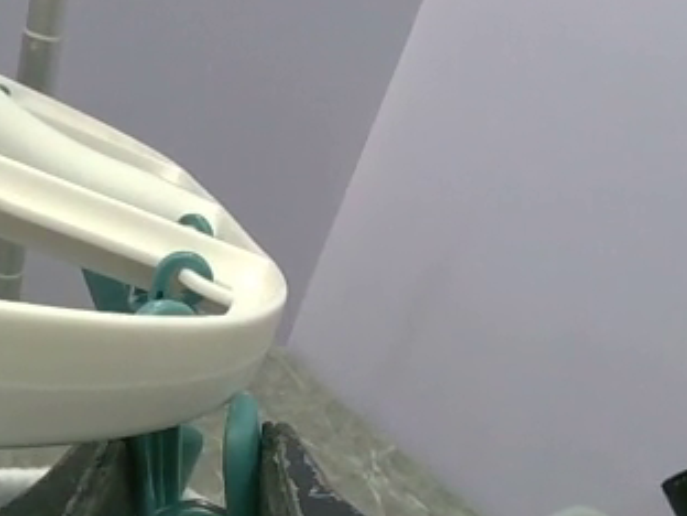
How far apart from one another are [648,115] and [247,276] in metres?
0.755

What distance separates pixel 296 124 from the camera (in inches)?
38.04

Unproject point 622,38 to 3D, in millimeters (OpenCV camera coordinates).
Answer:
(261, -206, 875)

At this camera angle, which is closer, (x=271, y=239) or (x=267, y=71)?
(x=267, y=71)

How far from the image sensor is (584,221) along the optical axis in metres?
0.907

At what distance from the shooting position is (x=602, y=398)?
0.904 m

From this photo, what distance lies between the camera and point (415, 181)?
3.390 ft

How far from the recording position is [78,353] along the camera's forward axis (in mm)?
105

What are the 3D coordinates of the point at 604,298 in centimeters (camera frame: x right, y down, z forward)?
(25.8, 4.3, 89.7)

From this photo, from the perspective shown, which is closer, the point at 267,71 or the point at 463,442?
the point at 267,71

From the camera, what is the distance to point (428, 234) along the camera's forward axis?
102.6cm

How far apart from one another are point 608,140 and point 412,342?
1.050ft

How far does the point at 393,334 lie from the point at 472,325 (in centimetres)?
11.2

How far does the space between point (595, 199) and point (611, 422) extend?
224mm

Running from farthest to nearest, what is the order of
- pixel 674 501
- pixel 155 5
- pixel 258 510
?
1. pixel 155 5
2. pixel 674 501
3. pixel 258 510

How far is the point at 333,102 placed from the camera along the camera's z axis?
0.991m

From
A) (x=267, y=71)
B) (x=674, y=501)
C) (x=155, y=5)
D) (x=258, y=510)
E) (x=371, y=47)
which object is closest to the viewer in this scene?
(x=258, y=510)

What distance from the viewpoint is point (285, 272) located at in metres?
1.084

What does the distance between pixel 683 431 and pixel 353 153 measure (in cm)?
47.8

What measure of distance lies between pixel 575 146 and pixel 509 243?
122mm

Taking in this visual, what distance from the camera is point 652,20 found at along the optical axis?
2.805 ft

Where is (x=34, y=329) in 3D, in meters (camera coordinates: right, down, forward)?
(-0.037, 0.008, 0.098)

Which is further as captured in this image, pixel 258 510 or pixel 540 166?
pixel 540 166
